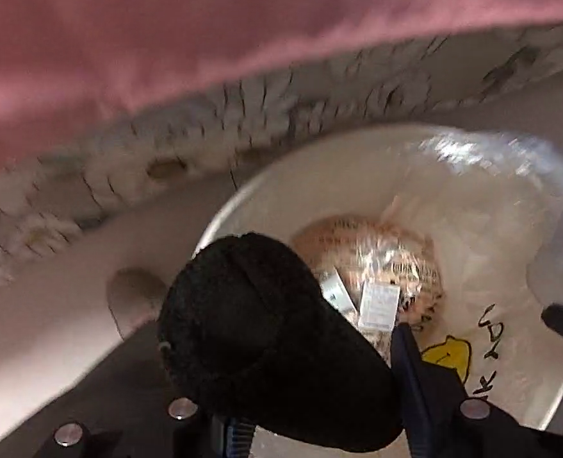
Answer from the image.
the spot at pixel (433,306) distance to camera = 43.0 cm
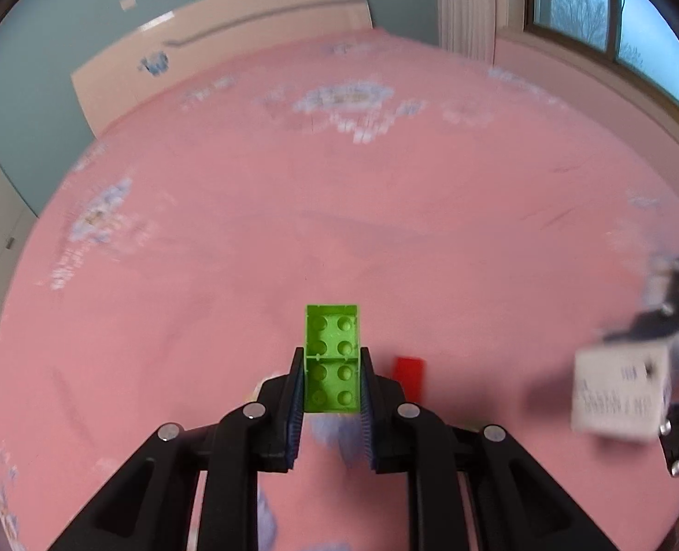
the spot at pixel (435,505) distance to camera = 4.1 cm
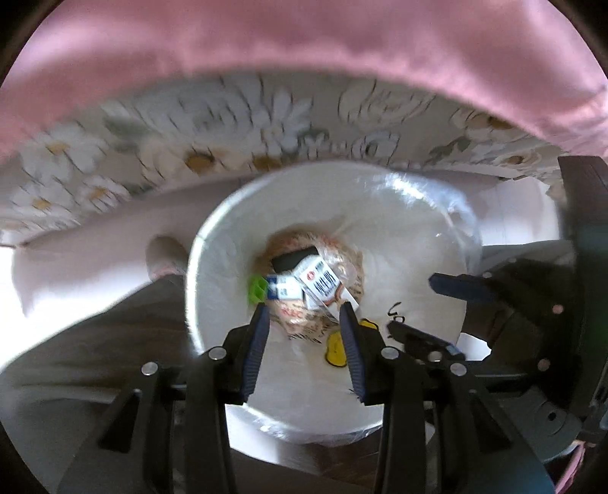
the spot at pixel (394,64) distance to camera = 6.5 cm
